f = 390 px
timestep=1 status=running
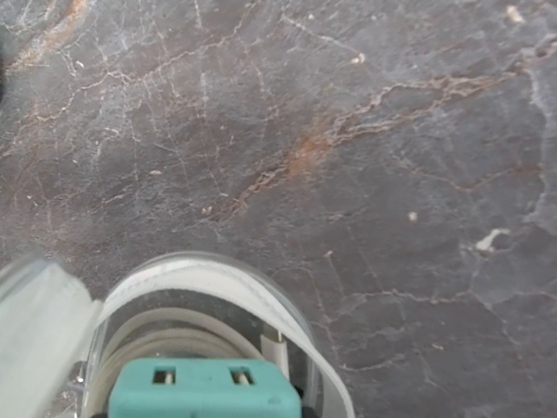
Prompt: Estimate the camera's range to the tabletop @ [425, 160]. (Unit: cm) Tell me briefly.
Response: The tabletop @ [425, 160] is at a depth of 12.8 centimetres.

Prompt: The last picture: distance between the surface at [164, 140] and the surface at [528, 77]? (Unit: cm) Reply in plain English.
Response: Straight-line distance, the surface at [164, 140] to the surface at [528, 77]: 11.1 centimetres.

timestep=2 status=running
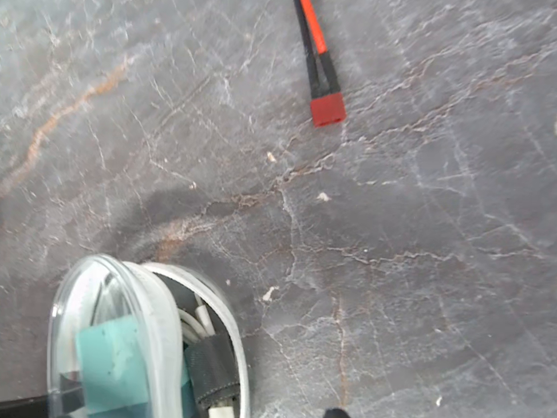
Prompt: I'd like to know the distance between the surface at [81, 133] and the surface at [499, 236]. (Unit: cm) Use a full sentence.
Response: The straight-line distance between the surface at [81, 133] and the surface at [499, 236] is 20.8 centimetres.

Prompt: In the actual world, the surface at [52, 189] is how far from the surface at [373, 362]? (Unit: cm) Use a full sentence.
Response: The vector from the surface at [52, 189] to the surface at [373, 362] has a length of 19.0 centimetres.

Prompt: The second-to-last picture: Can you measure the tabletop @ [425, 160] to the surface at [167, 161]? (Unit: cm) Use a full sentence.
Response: The straight-line distance between the tabletop @ [425, 160] and the surface at [167, 161] is 8.4 centimetres.

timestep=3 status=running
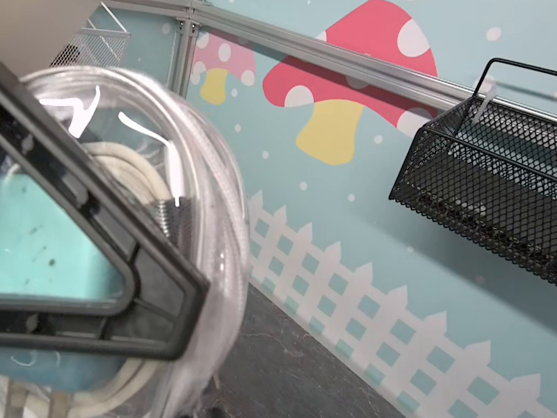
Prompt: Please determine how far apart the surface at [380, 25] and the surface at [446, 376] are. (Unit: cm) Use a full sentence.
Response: The real-world distance between the surface at [380, 25] and the surface at [446, 376] is approximately 49.8 centimetres.

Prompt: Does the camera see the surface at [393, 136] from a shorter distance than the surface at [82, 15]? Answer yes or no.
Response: No.

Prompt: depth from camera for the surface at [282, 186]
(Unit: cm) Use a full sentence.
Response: Measured from the camera, the surface at [282, 186] is 75.9 centimetres away.

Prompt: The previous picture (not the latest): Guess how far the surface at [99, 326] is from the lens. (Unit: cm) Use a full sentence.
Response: From the lens, the surface at [99, 326] is about 14.9 centimetres away.

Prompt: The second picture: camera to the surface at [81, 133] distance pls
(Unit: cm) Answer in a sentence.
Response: The camera's distance to the surface at [81, 133] comes out to 21.1 centimetres.

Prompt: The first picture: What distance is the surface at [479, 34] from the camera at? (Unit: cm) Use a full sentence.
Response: In camera coordinates, the surface at [479, 34] has a depth of 12.9 centimetres.

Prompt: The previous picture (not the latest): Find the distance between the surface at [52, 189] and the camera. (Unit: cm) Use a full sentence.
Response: The surface at [52, 189] has a depth from the camera of 20.8 centimetres.

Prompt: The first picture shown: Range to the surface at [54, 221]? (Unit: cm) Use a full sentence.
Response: The surface at [54, 221] has a depth from the camera of 14.3 centimetres.

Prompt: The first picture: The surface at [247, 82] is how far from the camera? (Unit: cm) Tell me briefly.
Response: The surface at [247, 82] is at a depth of 13.7 centimetres.

